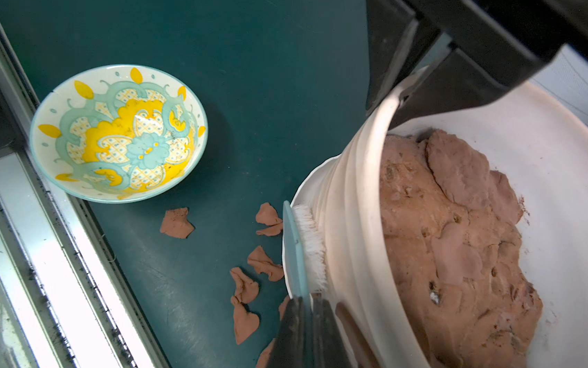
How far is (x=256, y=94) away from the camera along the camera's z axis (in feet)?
1.030

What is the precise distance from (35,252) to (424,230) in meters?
0.322

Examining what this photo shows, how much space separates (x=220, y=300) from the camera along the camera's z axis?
0.757 ft

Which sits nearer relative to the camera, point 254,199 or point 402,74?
point 402,74

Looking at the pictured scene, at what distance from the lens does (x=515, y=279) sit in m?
0.169

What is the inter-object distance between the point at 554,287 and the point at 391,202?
5.38 inches

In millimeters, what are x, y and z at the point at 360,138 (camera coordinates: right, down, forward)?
(34, -21, 117)

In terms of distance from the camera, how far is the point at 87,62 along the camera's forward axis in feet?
0.900

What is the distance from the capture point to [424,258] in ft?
0.515

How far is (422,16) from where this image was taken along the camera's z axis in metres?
0.086

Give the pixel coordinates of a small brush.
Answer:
[304, 244]

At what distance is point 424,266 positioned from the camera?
0.509 ft

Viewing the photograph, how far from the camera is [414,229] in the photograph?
0.163m

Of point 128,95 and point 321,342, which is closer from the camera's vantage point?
point 321,342

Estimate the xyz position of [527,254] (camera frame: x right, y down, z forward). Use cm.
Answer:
(18.7, 5.3, 18.1)

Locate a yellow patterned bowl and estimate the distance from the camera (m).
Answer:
(119, 133), 0.248 m

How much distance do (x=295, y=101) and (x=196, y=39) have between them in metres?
0.155

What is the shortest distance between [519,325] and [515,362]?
22 mm

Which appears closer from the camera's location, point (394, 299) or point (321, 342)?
point (321, 342)
